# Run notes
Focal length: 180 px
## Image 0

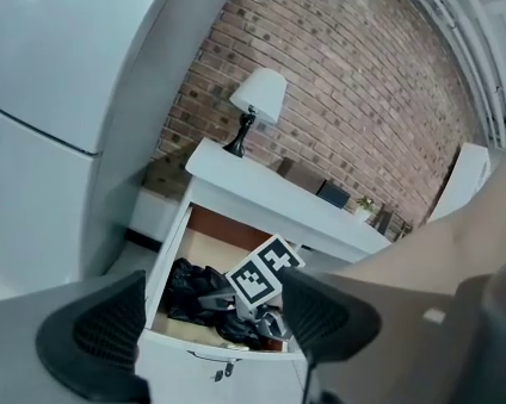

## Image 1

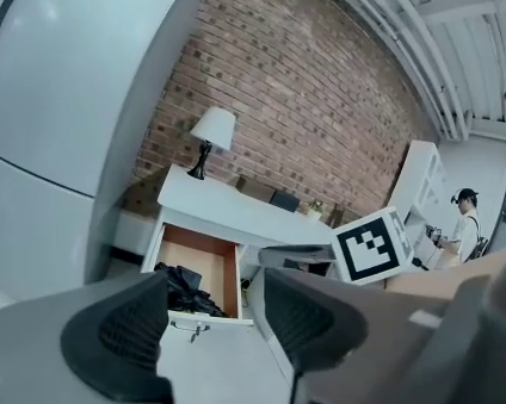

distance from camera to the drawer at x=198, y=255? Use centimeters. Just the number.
68.9
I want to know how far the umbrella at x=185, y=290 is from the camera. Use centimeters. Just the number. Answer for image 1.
52.3
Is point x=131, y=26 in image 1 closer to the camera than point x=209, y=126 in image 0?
Yes
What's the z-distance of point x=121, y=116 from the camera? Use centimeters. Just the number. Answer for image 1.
33.4
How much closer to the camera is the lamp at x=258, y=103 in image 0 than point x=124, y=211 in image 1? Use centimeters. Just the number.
33.6
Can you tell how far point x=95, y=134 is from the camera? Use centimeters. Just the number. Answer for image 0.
22.0
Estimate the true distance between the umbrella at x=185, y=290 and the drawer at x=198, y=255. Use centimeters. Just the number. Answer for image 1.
18.0
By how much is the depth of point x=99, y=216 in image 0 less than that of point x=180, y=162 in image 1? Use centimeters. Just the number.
59.4
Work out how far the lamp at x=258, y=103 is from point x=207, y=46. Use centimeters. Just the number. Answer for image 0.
42.4
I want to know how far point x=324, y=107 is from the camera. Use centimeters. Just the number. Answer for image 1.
119.7
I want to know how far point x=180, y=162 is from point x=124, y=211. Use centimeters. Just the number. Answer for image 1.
47.4
